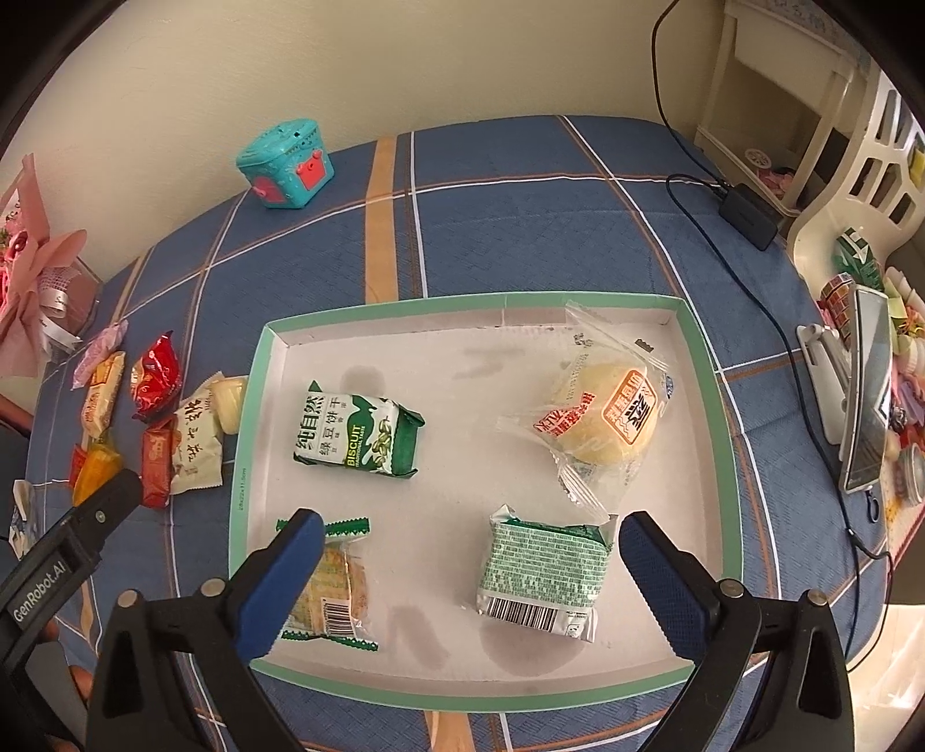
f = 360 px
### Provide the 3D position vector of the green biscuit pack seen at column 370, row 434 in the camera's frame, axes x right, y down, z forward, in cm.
(-5.2, 1.4, 18.2)

